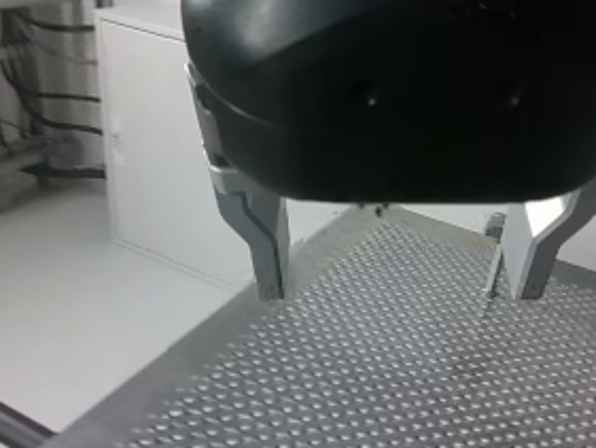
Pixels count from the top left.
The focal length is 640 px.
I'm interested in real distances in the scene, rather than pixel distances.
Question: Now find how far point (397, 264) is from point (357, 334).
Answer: 17.6 cm

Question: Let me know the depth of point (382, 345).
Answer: 69.3 cm

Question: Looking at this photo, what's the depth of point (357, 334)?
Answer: 70.5 cm

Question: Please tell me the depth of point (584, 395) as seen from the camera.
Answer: 64.7 cm

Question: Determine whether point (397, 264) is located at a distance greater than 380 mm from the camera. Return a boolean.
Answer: True

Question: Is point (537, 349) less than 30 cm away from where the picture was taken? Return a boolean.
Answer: False

